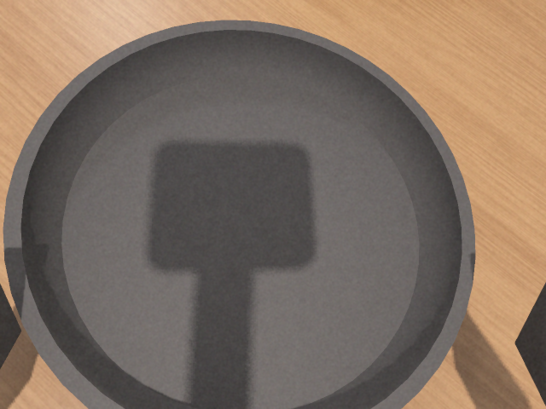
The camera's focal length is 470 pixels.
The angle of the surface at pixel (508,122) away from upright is 90 deg.
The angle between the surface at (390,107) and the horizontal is 79 deg.
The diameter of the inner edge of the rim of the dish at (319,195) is 11.0 cm.
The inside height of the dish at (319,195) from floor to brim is 1.5 cm.
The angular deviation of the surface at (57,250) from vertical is 37 deg.
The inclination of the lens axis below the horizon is 66 deg.
